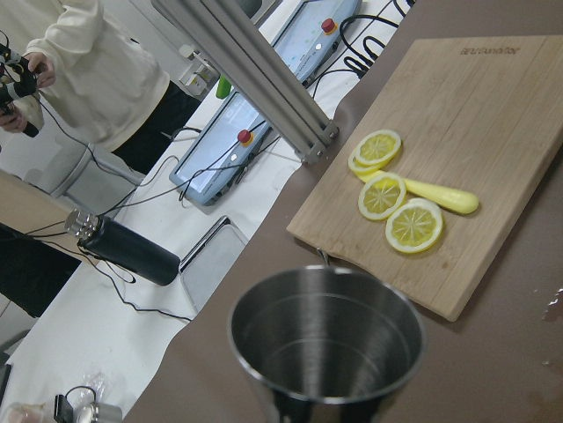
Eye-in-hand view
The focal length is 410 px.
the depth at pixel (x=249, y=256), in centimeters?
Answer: 57.1 centimetres
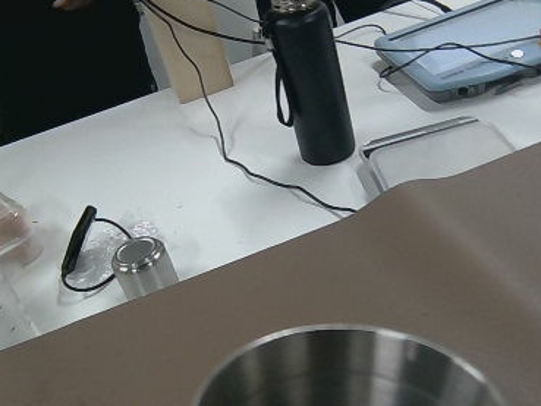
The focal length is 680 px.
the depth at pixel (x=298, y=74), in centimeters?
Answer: 78.2 centimetres
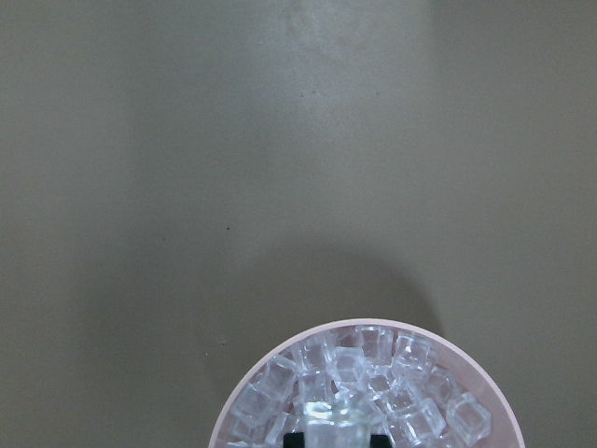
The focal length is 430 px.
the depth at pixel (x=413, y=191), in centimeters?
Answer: 36.7 centimetres
